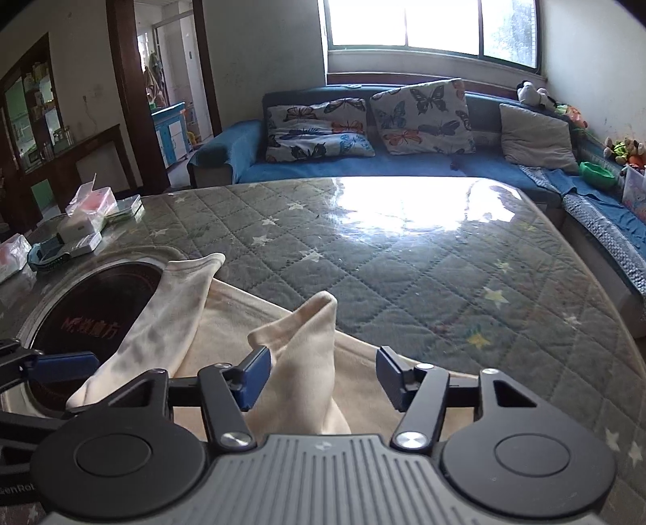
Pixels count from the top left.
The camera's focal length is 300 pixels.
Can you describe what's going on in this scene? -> A gripper reaches over a table with a shiny, quilted-looking grey cover, where a beige cloth lies crumpled in front of it. Behind the table is a living area with seating, patterned cushions and a bright window. A doorway on the left leads to another room.
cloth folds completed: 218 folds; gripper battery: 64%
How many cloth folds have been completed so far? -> 218 folds
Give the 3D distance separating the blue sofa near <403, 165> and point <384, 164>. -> About 0.099 m
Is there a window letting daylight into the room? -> Yes, there is.
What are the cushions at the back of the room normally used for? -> They are used to support your back or make sitting more comfortable.
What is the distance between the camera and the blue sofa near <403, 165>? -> About 1.388 m
